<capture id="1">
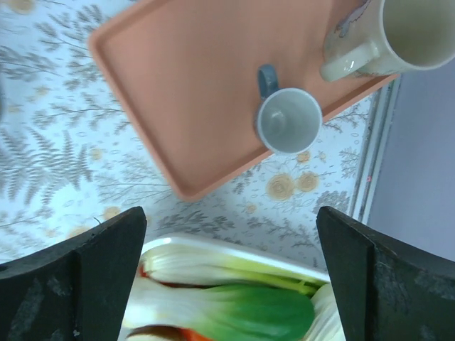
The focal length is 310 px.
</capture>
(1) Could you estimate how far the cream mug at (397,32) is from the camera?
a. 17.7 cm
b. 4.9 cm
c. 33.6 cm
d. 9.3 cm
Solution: c.
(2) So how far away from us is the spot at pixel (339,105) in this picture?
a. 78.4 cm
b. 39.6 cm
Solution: b.
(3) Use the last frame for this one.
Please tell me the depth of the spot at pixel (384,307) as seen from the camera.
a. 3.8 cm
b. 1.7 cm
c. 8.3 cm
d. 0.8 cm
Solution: c.
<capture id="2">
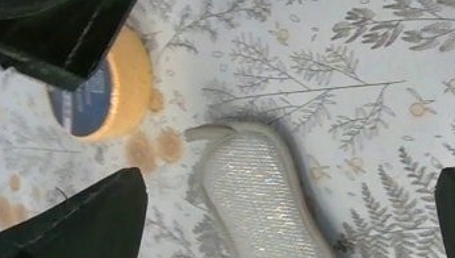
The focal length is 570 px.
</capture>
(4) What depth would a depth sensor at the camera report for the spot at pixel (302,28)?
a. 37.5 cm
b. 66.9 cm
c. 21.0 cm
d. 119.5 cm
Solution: a.
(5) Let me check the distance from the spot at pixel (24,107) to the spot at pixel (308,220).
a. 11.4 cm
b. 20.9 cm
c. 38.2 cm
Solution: c.
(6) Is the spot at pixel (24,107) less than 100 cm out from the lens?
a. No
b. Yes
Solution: b.
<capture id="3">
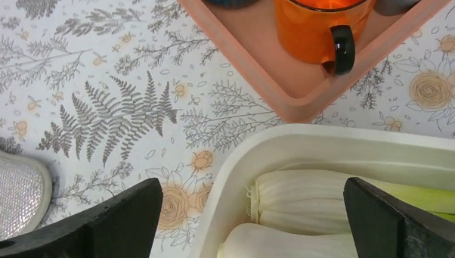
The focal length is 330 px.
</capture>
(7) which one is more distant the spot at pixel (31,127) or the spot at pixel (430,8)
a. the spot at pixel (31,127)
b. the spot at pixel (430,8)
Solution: a.
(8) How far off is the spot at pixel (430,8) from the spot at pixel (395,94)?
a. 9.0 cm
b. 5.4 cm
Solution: a.
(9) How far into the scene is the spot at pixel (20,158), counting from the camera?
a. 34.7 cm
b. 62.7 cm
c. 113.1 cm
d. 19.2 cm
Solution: a.
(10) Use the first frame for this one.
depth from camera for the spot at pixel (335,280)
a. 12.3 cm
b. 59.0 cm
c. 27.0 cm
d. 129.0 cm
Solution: a.
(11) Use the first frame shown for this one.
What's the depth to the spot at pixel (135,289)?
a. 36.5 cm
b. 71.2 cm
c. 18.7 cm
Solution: a.
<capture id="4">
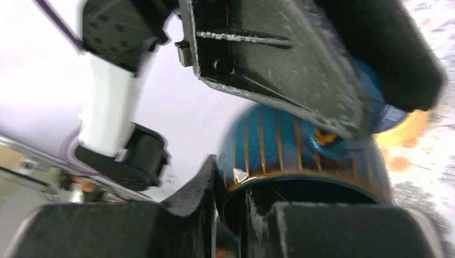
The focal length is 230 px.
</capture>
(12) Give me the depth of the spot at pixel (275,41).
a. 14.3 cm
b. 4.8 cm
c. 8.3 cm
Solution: c.
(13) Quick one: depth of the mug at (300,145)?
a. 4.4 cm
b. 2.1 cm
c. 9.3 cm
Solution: c.
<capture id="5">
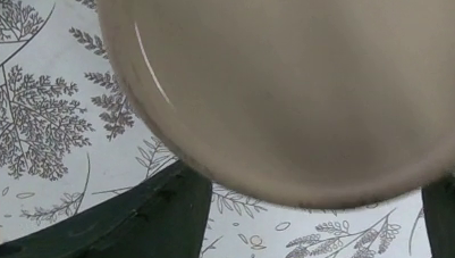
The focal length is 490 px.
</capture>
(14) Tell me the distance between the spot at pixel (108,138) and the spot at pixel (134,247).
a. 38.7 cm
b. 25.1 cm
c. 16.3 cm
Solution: c.
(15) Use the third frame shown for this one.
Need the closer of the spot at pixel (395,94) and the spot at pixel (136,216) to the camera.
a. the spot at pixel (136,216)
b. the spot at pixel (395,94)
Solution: a.
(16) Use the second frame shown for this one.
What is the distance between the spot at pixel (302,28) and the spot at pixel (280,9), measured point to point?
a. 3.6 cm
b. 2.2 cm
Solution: b.
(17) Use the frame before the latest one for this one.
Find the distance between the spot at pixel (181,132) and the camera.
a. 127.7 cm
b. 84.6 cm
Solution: b.
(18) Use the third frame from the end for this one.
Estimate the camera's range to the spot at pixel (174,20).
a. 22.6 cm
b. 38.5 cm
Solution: b.
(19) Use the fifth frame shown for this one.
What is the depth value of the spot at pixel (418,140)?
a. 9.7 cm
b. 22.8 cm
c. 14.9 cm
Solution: a.
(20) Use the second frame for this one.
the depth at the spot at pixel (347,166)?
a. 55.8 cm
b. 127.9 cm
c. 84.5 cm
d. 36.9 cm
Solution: d.
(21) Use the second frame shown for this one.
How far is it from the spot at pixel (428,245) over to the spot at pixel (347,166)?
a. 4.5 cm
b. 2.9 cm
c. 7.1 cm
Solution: c.
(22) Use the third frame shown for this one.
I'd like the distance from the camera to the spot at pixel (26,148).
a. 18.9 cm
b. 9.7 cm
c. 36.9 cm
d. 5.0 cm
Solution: c.
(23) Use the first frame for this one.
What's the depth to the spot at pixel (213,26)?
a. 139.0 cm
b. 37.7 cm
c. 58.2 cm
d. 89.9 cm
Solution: b.
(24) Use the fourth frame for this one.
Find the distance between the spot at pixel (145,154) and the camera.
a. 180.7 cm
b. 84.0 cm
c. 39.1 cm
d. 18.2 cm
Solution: c.
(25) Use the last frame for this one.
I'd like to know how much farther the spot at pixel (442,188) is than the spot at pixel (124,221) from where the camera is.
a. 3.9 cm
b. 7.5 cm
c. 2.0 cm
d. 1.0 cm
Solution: c.
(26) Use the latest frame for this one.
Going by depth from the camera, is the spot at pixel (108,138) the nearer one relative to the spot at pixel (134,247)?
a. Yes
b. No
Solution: b.
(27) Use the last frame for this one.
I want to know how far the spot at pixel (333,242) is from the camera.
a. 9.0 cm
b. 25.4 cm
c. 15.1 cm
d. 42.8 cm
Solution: b.
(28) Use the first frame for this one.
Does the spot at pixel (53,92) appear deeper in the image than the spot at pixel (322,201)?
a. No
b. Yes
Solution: a.
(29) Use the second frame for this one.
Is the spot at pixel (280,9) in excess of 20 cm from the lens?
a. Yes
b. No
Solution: a.
